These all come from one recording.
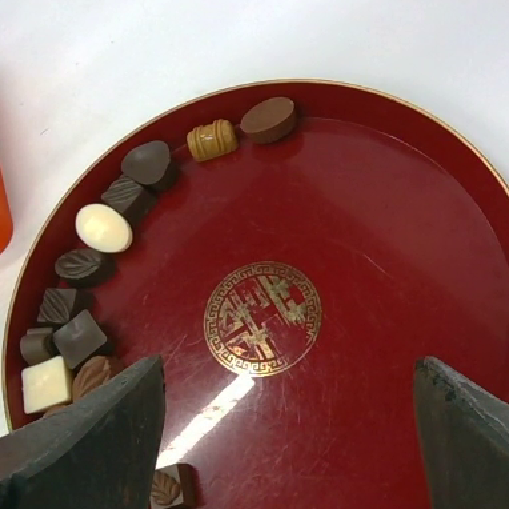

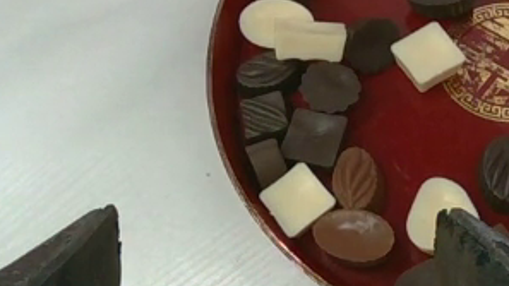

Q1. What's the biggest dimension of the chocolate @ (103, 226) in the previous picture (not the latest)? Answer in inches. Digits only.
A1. 1.6

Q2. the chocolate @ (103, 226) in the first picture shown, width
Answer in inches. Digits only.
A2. 1.1

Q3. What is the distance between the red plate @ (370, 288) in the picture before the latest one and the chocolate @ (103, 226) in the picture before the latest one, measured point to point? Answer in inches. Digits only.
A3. 6.7

